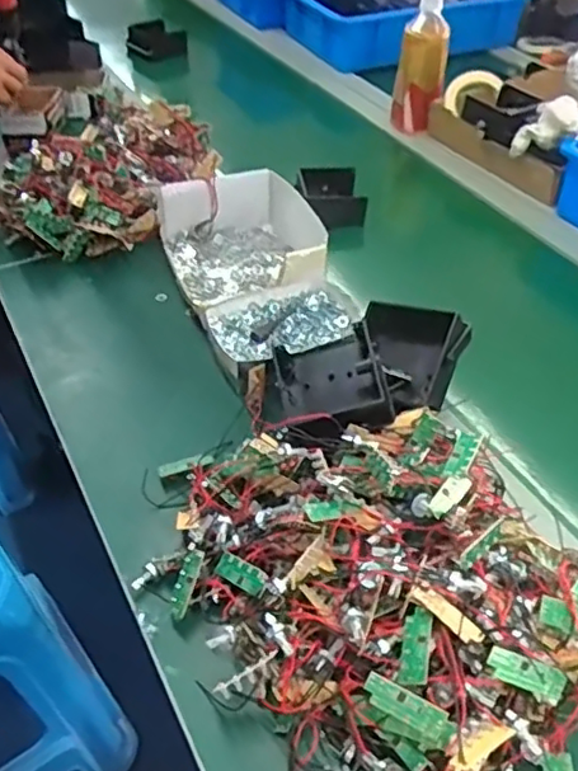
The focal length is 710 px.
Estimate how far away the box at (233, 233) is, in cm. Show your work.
Edges: (167, 260), (320, 220)
Actual span: about 18.2 cm
Span in the image = sqrt((320 - 167)^2 + (260 - 220)^2) = 158 px
Distance from the camera = focal length * actual span / span in the image = 710 * 18.2 / 158 = 81.8 cm
